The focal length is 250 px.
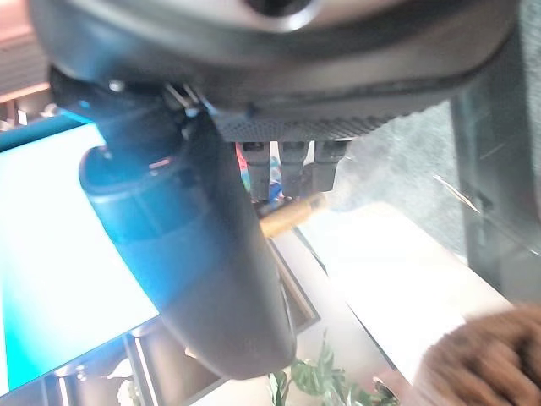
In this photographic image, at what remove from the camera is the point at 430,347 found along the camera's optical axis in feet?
0.431

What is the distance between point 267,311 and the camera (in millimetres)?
83

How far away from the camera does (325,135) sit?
0.078 m

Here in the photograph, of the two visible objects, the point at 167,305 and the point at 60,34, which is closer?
the point at 60,34

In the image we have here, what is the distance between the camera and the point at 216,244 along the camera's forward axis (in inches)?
2.53

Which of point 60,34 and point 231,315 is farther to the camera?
point 231,315

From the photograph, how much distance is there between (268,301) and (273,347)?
21mm

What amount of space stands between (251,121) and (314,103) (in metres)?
0.017

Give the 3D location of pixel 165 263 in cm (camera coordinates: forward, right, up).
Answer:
(6.1, -2.5, -1.2)

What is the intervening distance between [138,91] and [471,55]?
0.063 meters

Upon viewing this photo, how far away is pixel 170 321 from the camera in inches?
2.91

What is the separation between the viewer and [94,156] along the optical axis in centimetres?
5.5

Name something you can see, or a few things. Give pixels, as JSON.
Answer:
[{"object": "cloth", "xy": [473, 364]}]

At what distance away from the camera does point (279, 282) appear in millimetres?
93

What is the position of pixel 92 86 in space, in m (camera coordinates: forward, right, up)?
(0.049, -0.033, 0.024)

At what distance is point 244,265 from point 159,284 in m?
0.022

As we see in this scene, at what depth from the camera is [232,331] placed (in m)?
0.079
